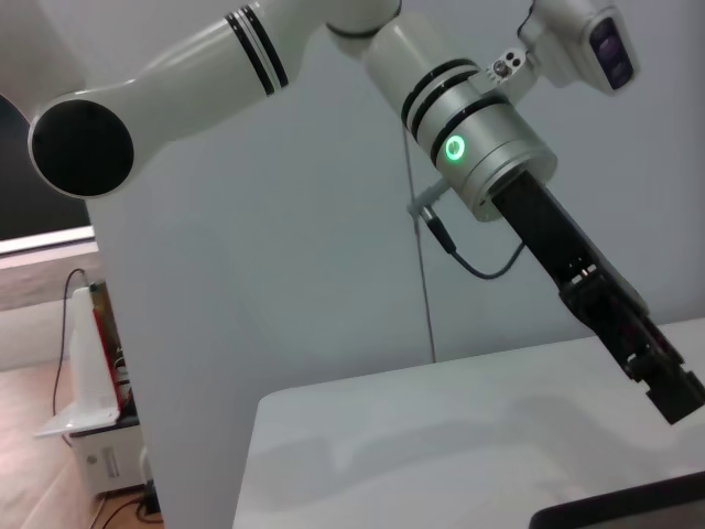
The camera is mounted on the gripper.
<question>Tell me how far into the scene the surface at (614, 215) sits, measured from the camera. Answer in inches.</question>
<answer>The camera is 32.2 inches from the surface at (614, 215).</answer>
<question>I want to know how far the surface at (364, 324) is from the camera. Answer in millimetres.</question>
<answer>The depth is 830 millimetres.</answer>
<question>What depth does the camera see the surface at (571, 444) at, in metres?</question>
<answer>Looks like 0.587 metres.</answer>
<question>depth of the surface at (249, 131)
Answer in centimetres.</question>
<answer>I'd say 77.8 centimetres.</answer>
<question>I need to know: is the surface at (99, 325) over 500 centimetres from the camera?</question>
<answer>No</answer>
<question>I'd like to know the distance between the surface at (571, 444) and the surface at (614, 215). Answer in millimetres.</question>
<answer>Estimated: 340 millimetres.</answer>
